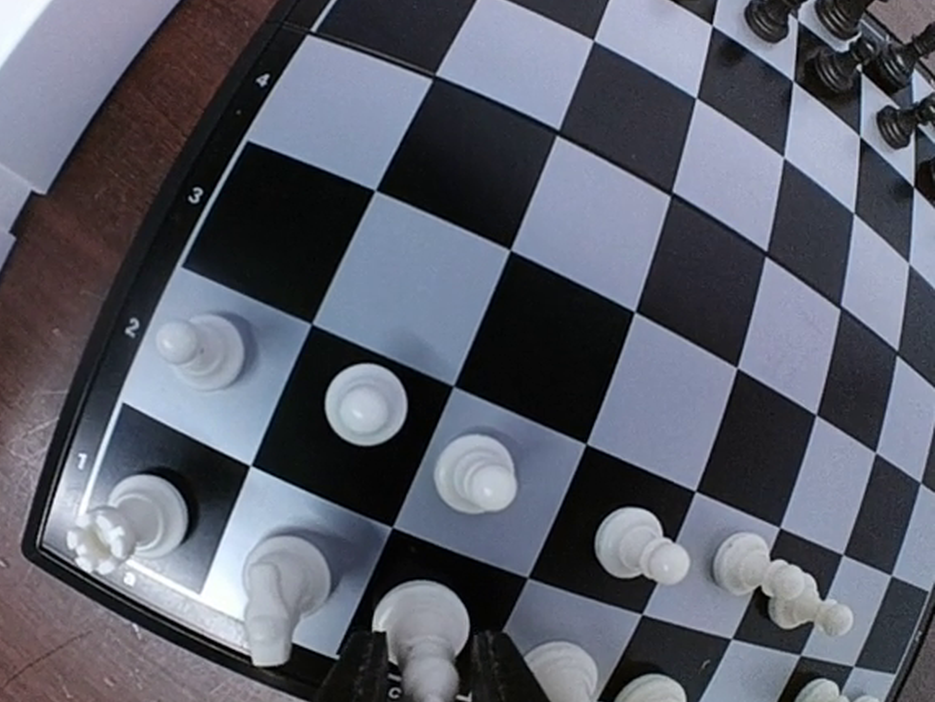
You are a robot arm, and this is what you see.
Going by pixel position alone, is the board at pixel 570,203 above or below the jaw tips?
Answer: Above.
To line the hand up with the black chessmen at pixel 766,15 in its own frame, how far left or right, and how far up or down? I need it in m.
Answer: Right by 0.104 metres, up by 0.135 metres.
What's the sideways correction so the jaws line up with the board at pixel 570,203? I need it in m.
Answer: Right by 0.032 metres.
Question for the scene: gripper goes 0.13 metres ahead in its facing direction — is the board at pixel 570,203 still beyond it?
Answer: No.
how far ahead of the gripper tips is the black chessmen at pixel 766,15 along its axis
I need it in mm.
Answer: About 94 millimetres.
